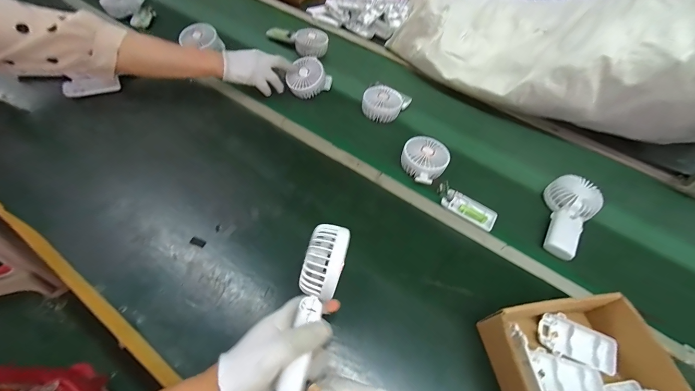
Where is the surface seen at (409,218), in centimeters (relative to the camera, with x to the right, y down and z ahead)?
(10.4, 3.9, 49.4)

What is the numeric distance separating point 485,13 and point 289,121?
732 mm

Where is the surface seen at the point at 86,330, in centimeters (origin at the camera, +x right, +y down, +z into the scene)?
(-88.4, 45.7, 99.8)

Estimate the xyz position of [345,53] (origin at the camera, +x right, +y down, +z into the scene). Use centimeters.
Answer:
(-0.7, -43.9, 91.2)

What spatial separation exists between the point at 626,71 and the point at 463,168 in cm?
38.0

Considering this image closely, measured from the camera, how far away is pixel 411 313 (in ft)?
1.342

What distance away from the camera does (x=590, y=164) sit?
2.305ft

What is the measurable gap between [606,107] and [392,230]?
0.576 m

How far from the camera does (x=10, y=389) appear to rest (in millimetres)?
555

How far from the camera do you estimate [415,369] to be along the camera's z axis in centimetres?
37.1

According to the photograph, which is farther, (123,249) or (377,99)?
(377,99)

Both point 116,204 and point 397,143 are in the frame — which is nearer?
point 116,204

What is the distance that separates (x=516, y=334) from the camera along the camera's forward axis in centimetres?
35.9

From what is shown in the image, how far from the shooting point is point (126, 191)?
49.0cm

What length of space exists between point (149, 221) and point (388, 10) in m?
0.915

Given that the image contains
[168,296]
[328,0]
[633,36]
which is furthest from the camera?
[328,0]

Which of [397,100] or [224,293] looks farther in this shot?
[397,100]

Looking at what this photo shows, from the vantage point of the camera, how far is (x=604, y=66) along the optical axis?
62.4 centimetres

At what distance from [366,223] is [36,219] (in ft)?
1.659

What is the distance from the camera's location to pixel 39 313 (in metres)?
0.944

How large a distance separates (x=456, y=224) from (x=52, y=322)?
1291 mm

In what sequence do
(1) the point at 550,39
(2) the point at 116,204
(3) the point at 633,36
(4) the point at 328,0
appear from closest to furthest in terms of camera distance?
(2) the point at 116,204 < (3) the point at 633,36 < (1) the point at 550,39 < (4) the point at 328,0

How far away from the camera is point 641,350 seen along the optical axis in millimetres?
359
